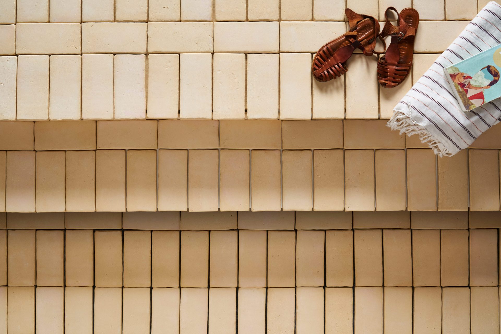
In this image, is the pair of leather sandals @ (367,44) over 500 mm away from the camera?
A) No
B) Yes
B

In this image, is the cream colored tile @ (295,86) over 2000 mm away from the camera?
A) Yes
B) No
B

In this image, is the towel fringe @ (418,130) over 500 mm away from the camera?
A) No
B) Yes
B

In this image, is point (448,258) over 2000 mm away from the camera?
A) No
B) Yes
A

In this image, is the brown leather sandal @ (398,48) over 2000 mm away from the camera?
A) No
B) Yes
A

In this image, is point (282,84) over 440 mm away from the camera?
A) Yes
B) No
A

